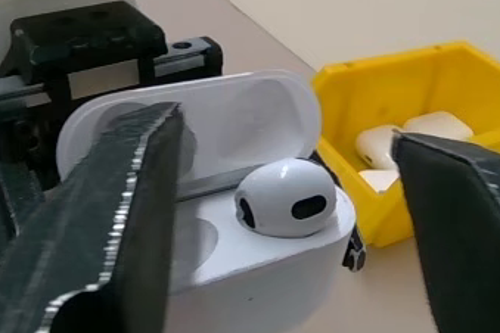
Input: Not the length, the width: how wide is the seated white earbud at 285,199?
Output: 2 centimeters
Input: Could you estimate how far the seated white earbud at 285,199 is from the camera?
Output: 11 centimeters
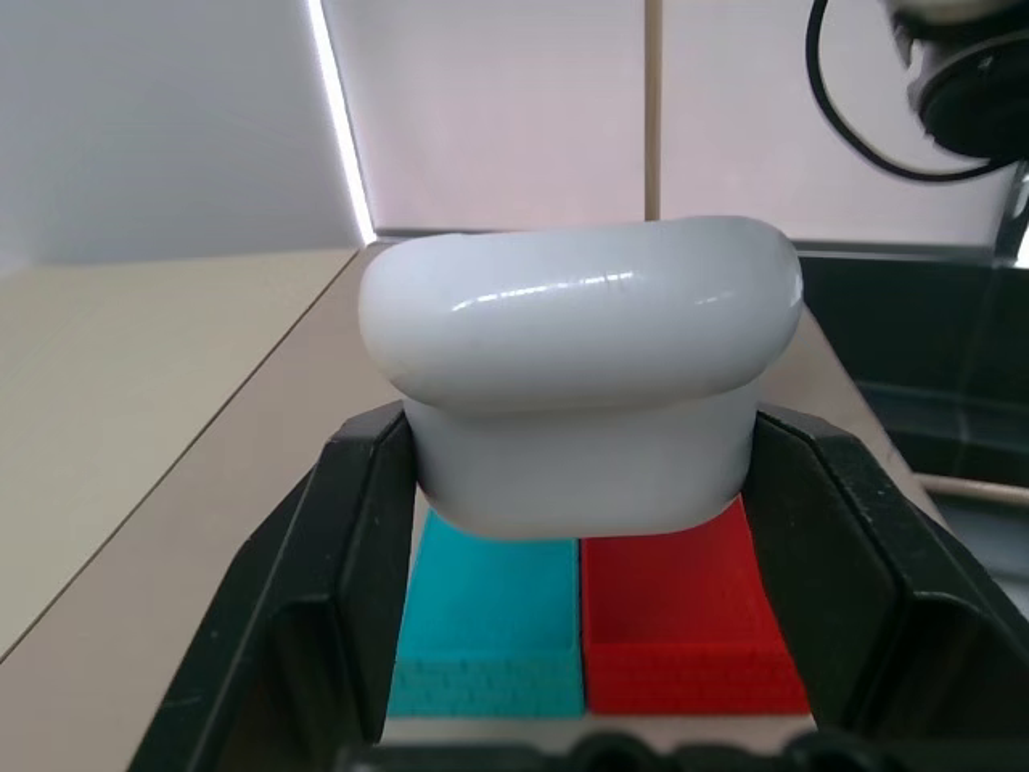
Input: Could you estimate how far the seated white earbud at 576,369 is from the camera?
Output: 7 centimeters
